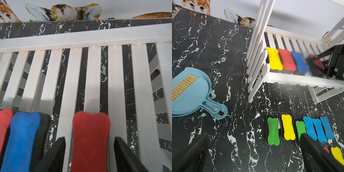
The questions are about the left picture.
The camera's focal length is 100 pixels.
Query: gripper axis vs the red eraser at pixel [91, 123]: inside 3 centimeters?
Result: yes
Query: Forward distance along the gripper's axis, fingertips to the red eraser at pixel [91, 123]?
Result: around 0.3 inches
